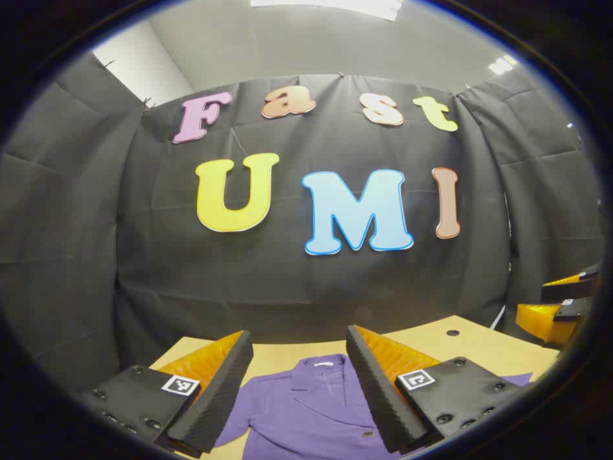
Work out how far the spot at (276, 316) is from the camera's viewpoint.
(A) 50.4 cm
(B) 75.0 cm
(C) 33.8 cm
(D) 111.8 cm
B
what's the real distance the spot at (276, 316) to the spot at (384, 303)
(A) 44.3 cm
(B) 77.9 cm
A
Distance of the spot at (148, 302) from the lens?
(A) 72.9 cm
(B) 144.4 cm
A
